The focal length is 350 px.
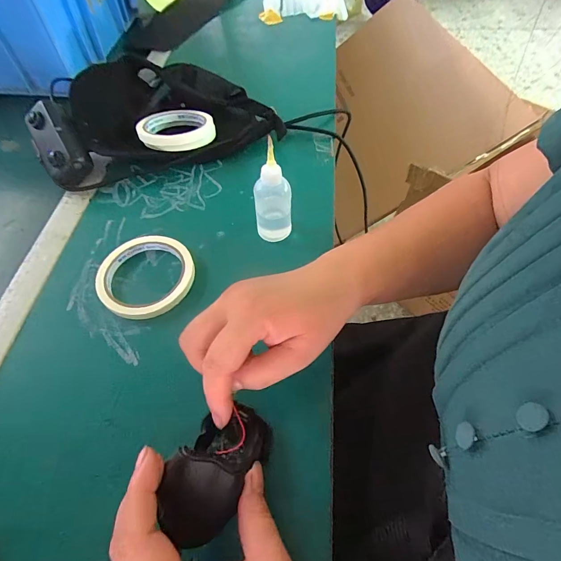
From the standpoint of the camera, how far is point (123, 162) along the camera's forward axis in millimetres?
452

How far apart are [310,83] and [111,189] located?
66.9 cm

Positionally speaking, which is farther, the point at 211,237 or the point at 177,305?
the point at 211,237

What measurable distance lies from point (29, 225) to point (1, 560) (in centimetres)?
33.9

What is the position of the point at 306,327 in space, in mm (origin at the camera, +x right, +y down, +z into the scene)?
(17, 30, 227)

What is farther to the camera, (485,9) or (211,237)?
(485,9)

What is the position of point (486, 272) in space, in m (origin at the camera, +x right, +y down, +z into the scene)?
(0.121, -0.005, 0.204)

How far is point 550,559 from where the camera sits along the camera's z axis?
4.81 inches

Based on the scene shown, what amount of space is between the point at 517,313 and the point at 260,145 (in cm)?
37.4

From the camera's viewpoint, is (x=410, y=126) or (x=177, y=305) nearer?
(x=177, y=305)

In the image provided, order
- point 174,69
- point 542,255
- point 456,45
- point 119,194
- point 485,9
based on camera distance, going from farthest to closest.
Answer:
point 485,9
point 456,45
point 174,69
point 119,194
point 542,255

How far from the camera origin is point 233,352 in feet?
0.711

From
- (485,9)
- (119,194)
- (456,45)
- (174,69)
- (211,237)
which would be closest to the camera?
(211,237)

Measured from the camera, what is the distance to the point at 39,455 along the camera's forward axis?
274mm

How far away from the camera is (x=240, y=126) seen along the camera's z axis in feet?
1.564

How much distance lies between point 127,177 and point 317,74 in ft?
2.118

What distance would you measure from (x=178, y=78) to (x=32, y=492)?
48.1 cm

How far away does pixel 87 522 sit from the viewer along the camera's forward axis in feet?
0.826

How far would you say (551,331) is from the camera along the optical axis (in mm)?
158

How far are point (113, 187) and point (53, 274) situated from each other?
0.132 m

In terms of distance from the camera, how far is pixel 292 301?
223mm

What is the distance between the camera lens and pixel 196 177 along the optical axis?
0.448 meters

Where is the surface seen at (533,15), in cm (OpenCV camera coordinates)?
(147.3, -154.0, 203.0)
